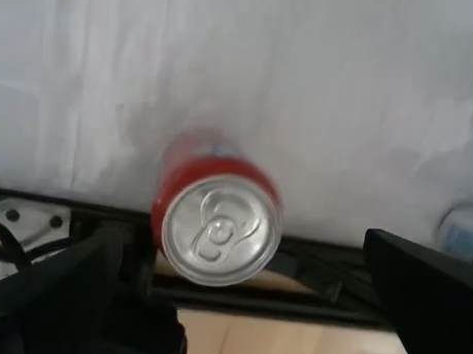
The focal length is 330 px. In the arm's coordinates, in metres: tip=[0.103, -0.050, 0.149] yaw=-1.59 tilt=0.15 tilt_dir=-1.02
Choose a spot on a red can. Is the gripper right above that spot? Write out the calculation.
Red can: at (216, 227)
Going straight down, the gripper lands at: (218, 198)
Offset right in the picture ~ -0.001 m
Offset up in the picture ~ -0.014 m
Picture right, in the arm's axes = (cos(yaw), sin(yaw)) = (cos(-1.59), sin(-1.59)) = (-0.019, -1.000)
Picture up, in the arm's axes = (-sin(yaw), cos(yaw)) = (1.000, -0.019)
Move = offset right * picture right + offset up * picture up = -0.001 * (-0.019, -1.000) + (-0.014) * (1.000, -0.019) = (-0.014, 0.001) m
Goal = tip + move = (0.103, -0.050) + (-0.014, 0.001) = (0.089, -0.049) m
Distance to move = sqrt((-0.014)**2 + 0.001**2) = 0.014 m
Lined up (within 0.02 m)? 0.014 < 0.02, so yes
